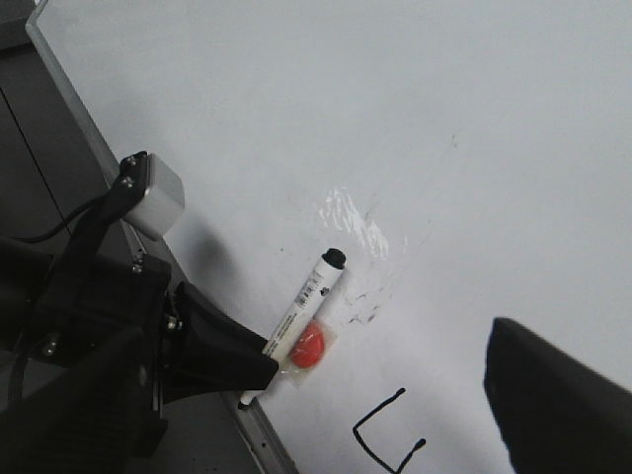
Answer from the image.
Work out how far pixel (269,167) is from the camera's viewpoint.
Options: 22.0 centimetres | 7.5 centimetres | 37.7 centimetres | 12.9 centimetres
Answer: 37.7 centimetres
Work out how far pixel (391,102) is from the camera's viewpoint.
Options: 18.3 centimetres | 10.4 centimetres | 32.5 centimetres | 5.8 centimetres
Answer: 32.5 centimetres
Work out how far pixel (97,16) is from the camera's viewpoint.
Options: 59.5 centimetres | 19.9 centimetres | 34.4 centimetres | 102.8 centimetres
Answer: 59.5 centimetres
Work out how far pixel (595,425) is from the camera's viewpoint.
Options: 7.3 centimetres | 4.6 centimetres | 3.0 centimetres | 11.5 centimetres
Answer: 7.3 centimetres
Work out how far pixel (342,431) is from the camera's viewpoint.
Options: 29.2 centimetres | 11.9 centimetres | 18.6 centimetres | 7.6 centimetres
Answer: 29.2 centimetres
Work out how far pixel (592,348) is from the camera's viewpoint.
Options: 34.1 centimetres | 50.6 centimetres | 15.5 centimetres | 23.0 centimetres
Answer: 23.0 centimetres
